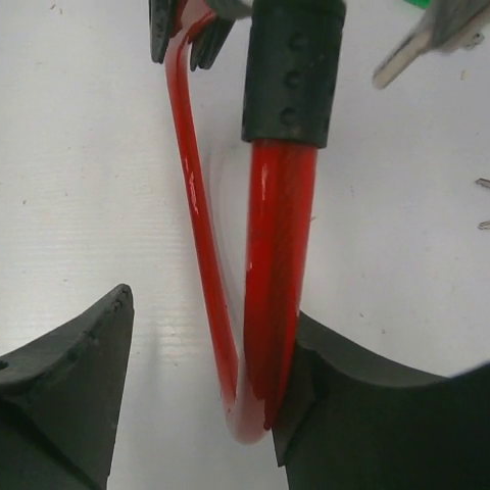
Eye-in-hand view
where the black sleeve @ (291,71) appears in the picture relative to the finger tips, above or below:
above
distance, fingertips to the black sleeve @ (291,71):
0.096 meters
